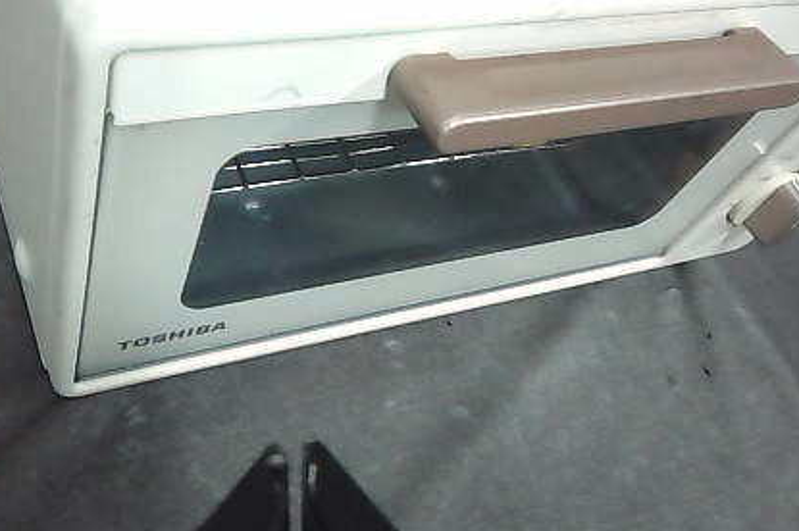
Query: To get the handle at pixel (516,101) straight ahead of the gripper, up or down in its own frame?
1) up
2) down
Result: 1
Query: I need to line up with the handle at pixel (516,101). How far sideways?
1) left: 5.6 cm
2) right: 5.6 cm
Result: 2
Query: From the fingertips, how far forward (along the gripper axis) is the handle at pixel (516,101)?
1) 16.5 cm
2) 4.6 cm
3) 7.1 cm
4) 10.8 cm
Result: 4
